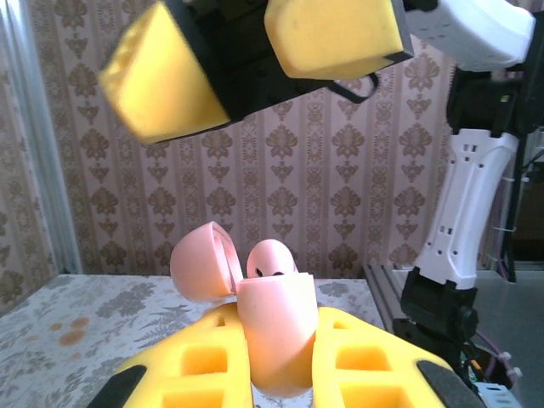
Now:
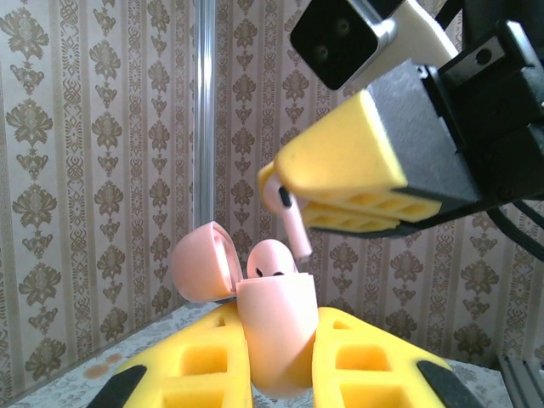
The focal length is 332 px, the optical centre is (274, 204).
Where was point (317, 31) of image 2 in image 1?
moved
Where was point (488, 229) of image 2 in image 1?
[350, 157]
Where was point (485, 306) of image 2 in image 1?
[352, 226]
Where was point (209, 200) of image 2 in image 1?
[52, 157]
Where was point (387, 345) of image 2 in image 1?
on the gripper
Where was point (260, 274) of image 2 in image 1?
on the gripper
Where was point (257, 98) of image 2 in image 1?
[91, 23]
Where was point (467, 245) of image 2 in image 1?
[334, 173]
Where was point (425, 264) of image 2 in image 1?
[299, 197]
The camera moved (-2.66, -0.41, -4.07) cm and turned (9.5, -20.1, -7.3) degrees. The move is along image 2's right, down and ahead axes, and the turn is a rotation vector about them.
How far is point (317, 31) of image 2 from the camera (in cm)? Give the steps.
Same point in image 1: it moved, so can't triangulate
Estimated depth ≈ 16.9 cm
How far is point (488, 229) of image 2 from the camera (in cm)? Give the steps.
Same point in image 1: (350, 157)
Lens distortion: small
With the camera's turn undone = (350, 157) rotated by (-9.5, 20.1, 7.3) degrees = (491, 230)
Parallax in x = 491 − 488 = 3 px, too small to triangulate
Estimated depth ≈ 65.4 cm
